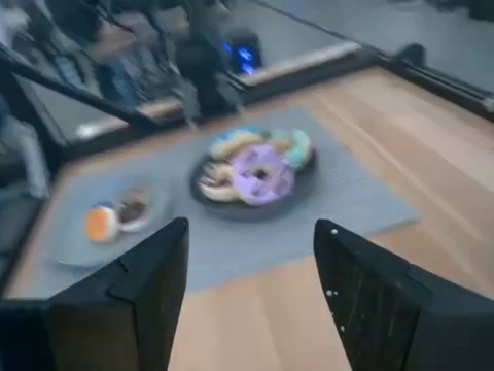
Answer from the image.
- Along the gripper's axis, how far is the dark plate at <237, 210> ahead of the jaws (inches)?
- 12.2 in
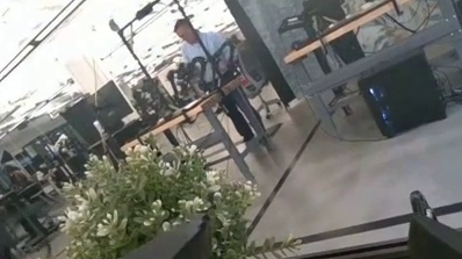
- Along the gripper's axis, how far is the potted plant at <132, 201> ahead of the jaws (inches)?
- 6.3 in
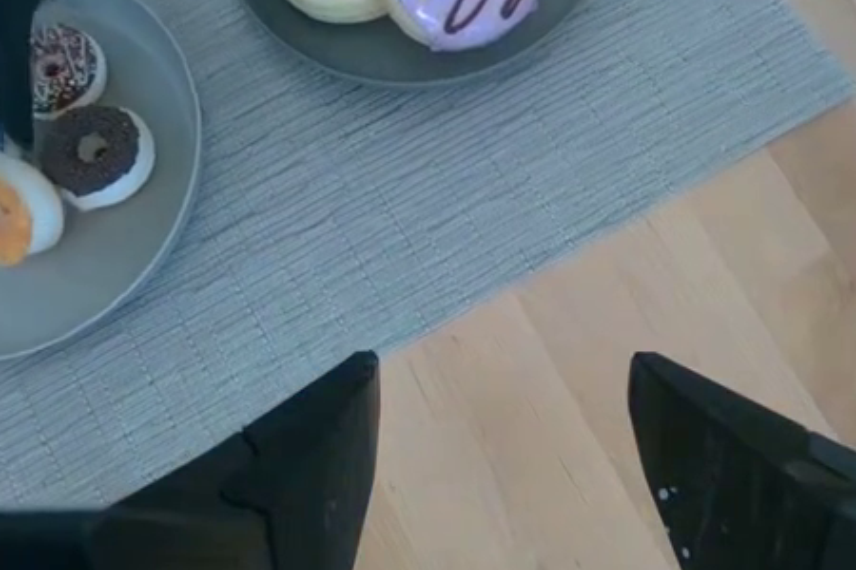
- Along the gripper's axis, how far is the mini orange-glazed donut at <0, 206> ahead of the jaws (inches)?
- 6.5 in
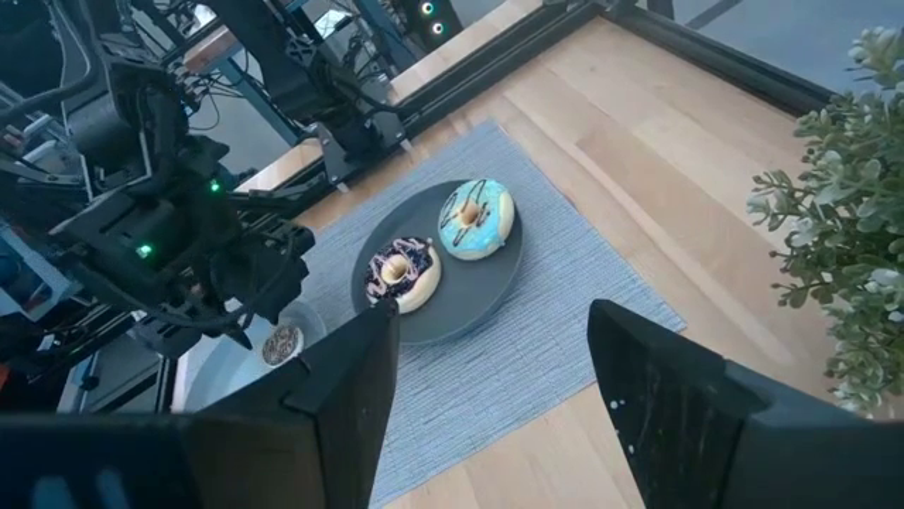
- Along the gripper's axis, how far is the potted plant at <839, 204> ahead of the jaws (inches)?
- 2.5 in
